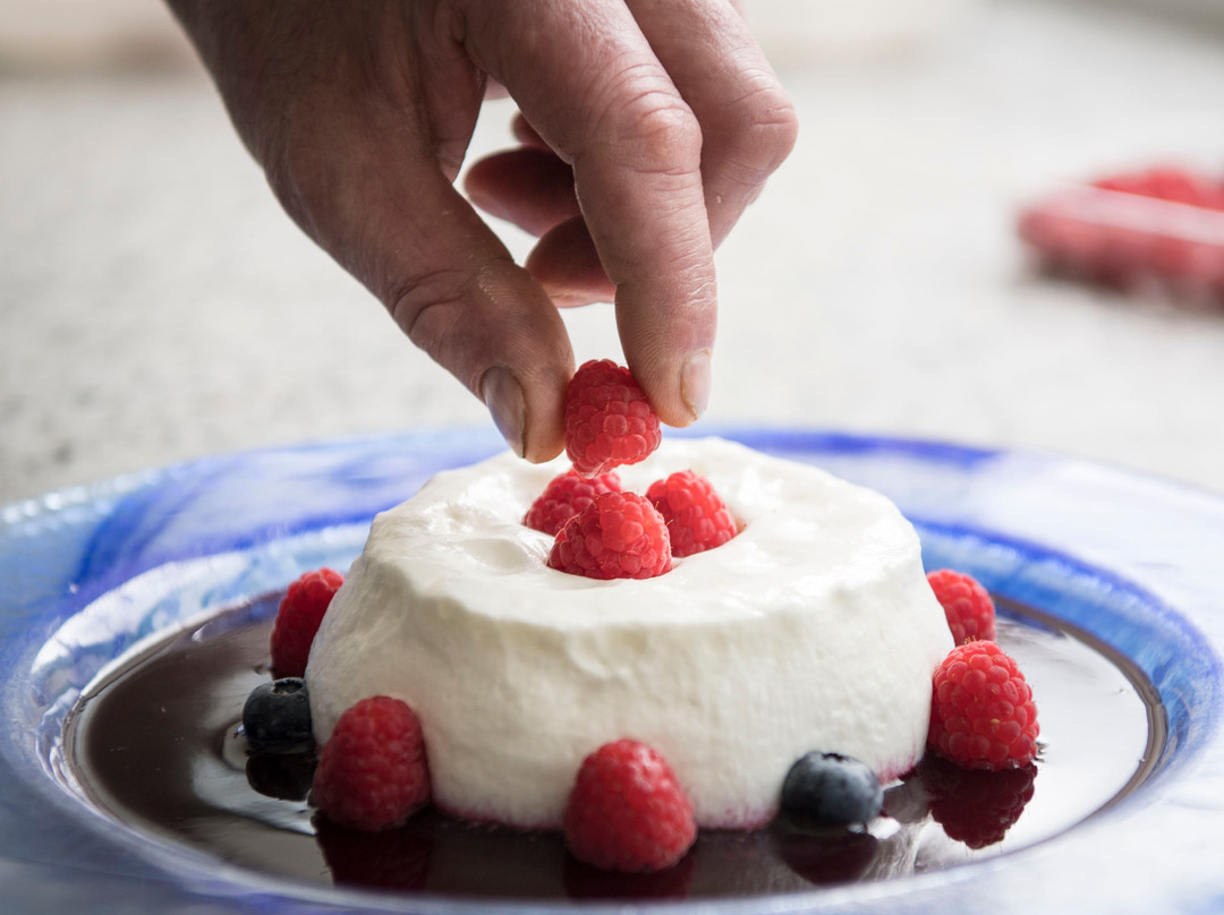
[request] I'm curious how wide the raspberry located at [628, 810] is. Give it in millimeters. Roughly is fine.
[reply] For the raspberry located at [628, 810], the width is 21mm.
[request] Which would be longer on a tape measure, the dark blue blueberry located at [831, 790] or the white dessert located at [639, 644]?
[reply] When the dark blue blueberry located at [831, 790] is compared to the white dessert located at [639, 644], the one with the greater longest dimension is the white dessert.
[request] The dark blue blueberry located at [831, 790] — depth in millimeters? Roughly is fine.
[reply] The photo places the dark blue blueberry located at [831, 790] at a depth of 370mm.
